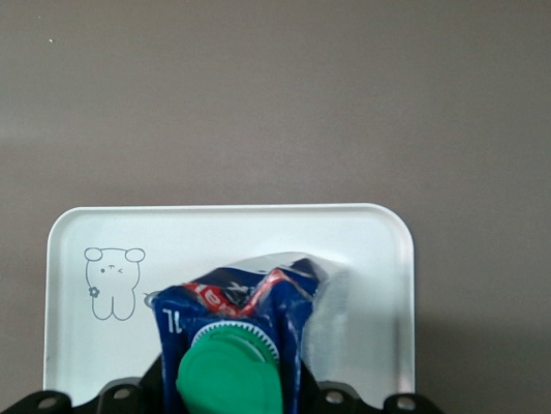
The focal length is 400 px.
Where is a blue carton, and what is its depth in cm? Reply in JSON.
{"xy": [240, 308], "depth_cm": 12.7}
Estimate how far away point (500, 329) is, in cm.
28.4
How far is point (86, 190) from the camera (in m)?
0.366
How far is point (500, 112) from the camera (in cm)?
29.3
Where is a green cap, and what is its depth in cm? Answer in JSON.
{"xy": [231, 386], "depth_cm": 11.6}
